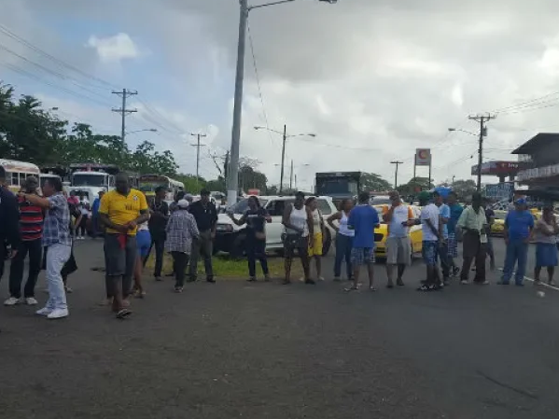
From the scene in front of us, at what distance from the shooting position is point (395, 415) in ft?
16.7

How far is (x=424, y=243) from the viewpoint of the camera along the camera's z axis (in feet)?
39.9

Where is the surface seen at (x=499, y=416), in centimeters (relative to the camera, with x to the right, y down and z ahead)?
(171, 161, 517)

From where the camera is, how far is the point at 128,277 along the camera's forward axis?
913cm

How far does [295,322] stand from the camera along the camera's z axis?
8.75 meters

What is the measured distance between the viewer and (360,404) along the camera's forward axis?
534cm

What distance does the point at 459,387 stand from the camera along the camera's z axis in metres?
5.87

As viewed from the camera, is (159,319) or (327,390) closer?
(327,390)

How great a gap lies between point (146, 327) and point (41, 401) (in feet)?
9.81

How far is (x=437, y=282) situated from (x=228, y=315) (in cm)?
478

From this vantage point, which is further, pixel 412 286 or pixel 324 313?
pixel 412 286

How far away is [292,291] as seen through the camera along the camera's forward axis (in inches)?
461

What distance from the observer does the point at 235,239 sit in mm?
16377

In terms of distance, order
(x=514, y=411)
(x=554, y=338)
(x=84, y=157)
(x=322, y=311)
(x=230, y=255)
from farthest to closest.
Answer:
(x=84, y=157)
(x=230, y=255)
(x=322, y=311)
(x=554, y=338)
(x=514, y=411)

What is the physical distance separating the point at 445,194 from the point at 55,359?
10.3 m

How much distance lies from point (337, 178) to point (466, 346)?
2767 cm

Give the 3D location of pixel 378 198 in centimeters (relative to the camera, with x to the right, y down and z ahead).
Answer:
(414, -47, 2783)

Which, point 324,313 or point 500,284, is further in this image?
point 500,284

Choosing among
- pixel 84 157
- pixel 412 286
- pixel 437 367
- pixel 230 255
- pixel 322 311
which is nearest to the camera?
pixel 437 367

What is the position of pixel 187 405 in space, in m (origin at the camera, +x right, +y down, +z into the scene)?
(-0.73, 1.55, 5.14)

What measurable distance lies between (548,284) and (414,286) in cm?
303

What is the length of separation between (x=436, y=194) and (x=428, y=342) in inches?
220

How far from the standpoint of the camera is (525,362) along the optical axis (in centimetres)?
690
